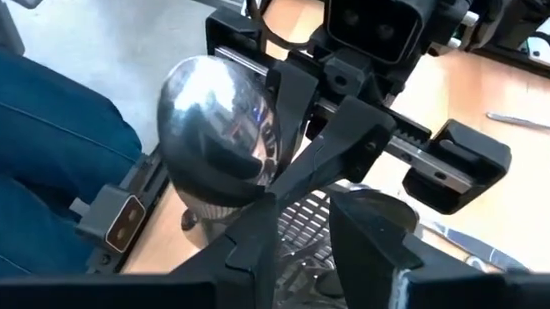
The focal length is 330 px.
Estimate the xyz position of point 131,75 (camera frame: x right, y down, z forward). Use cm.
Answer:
(-60.4, -33.3, 136.1)

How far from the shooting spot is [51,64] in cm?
133.6

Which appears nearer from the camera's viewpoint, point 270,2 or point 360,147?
point 360,147

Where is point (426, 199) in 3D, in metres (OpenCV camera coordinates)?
(0.091, 0.027, 0.197)

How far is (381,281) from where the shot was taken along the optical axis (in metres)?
0.07

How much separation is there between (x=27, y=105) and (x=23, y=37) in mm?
1195

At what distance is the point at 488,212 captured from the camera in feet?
1.20

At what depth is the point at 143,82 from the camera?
134.8 cm

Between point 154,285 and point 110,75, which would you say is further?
point 110,75

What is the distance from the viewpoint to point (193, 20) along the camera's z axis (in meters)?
1.57

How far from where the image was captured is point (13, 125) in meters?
0.50

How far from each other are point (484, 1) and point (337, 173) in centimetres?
16.2

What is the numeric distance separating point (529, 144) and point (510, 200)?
100 mm

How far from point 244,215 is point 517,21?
1.761 feet

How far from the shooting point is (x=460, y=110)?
43.5 cm

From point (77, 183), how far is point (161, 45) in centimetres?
109.3

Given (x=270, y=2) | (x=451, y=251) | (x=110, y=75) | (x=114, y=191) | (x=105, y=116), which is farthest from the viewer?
(x=110, y=75)

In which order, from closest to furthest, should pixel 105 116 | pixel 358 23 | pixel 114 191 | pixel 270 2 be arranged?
pixel 358 23
pixel 114 191
pixel 270 2
pixel 105 116

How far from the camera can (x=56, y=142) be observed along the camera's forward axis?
50.8 centimetres

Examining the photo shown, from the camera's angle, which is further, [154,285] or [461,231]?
[461,231]

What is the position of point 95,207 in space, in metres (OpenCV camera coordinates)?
(-0.141, 0.042, 0.253)

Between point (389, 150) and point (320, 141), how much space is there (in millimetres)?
47

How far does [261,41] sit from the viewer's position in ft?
0.64
